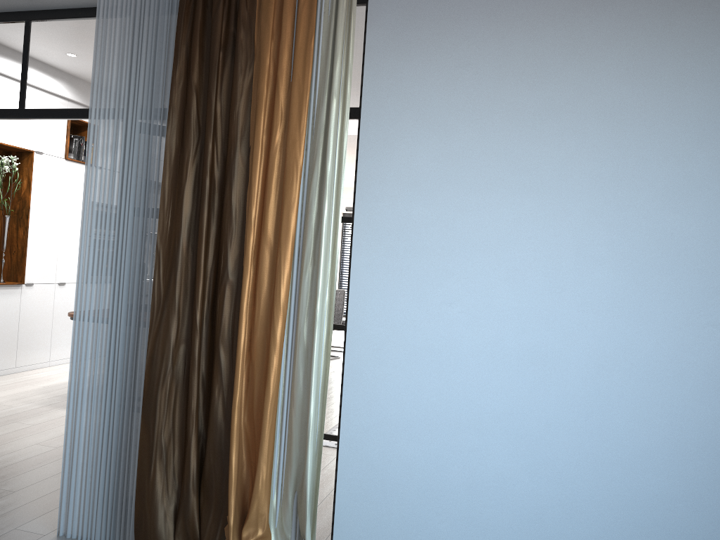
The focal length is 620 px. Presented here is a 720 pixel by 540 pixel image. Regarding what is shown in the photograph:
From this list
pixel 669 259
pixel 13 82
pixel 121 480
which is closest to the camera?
pixel 669 259

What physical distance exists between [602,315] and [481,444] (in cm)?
71

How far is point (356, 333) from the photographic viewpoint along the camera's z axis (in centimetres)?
271

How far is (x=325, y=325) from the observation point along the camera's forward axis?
269 cm

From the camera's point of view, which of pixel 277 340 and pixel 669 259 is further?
pixel 277 340

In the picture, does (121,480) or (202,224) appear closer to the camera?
(202,224)

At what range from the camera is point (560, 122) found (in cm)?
252

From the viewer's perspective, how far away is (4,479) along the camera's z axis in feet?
12.1

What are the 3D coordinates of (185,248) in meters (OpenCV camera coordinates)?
(-0.78, -0.02, 2.78)

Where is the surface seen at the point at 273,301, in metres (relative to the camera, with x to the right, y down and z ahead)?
(-0.37, 0.21, 2.67)

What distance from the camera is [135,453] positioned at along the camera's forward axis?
2.93m

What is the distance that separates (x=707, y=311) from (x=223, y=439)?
2038 millimetres

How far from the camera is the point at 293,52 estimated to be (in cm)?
277

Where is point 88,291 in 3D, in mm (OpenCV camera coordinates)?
(-1316, 183, 3026)

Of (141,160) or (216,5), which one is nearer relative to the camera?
(216,5)

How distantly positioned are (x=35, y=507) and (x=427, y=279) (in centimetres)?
246

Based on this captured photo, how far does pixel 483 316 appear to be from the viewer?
2572mm

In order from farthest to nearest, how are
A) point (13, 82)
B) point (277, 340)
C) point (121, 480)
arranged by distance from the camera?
point (13, 82) > point (121, 480) > point (277, 340)

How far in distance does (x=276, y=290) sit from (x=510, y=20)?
149 centimetres

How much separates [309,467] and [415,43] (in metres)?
1.85

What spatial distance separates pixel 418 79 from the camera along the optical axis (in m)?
2.68

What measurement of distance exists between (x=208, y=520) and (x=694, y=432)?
201 cm

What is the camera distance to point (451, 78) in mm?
2642
